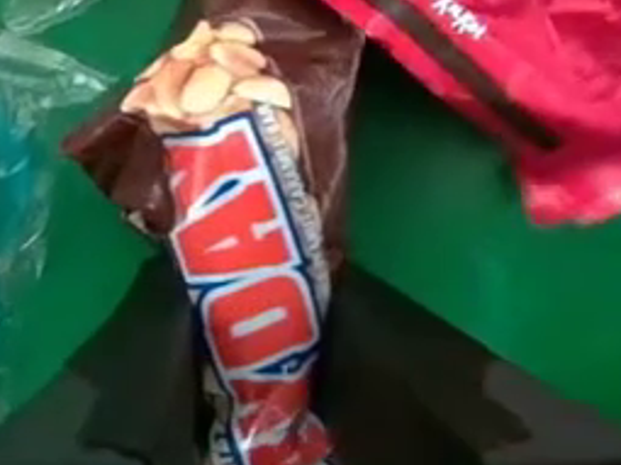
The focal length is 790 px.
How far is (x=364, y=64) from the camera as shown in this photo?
0.12 m

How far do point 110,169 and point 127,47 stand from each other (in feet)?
0.08

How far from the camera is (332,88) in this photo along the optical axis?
94 millimetres

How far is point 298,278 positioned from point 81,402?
33 millimetres

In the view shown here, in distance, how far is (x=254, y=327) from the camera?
3.61 inches

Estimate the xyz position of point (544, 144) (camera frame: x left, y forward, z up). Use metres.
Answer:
(-0.028, 0.103, 0.011)

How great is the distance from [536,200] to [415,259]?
2.1 cm

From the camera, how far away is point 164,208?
0.297 ft

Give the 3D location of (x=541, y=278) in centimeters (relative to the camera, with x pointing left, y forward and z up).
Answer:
(-3.3, 12.4, -0.6)

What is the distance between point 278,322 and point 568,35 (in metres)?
0.05

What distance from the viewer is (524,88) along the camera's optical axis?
9.7 centimetres

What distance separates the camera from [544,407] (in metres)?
0.07

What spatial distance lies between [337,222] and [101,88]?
0.133 ft

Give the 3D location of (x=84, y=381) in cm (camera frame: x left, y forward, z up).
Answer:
(2.0, 6.9, -1.3)

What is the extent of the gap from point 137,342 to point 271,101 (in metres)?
0.03

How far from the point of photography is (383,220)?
0.391 feet

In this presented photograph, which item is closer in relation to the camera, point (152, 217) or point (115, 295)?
point (152, 217)

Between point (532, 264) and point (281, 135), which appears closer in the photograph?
point (281, 135)

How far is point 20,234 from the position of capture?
112mm

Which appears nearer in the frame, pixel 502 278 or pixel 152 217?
pixel 152 217

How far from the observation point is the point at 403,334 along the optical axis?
0.08 metres
